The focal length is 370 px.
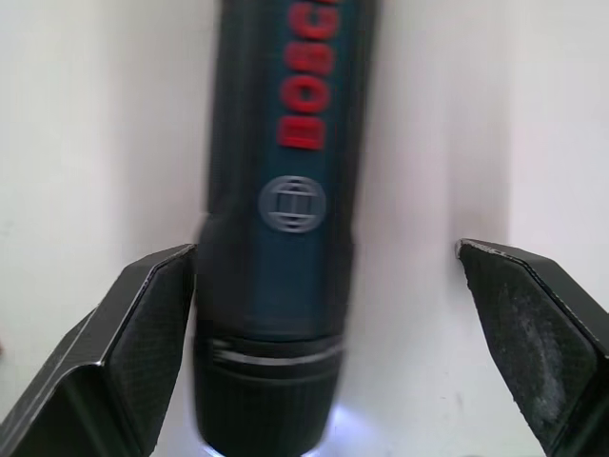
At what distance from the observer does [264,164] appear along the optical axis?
76mm

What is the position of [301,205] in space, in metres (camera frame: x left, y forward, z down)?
(0.001, 0.077, -0.004)

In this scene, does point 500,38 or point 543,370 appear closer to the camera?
point 543,370

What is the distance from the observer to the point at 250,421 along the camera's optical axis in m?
0.082

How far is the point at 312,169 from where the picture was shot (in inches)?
3.02

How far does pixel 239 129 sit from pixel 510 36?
0.262 ft

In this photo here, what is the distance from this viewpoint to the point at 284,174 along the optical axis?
0.249ft

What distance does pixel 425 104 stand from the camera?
4.13 inches

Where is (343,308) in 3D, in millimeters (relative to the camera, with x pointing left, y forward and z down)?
(-9, 90, 20)

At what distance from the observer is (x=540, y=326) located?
0.223ft

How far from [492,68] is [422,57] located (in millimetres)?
19

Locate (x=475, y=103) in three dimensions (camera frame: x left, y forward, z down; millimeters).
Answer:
(-47, 104, -34)

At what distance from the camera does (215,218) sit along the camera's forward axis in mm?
83

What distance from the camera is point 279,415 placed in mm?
82

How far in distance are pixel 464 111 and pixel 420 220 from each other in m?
0.033

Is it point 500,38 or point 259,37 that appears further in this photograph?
point 500,38

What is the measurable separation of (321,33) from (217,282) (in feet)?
0.181

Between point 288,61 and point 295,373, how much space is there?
0.212 ft

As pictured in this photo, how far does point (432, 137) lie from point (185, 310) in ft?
0.264

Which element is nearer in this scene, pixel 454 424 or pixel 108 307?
pixel 108 307

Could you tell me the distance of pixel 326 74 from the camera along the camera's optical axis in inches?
2.94
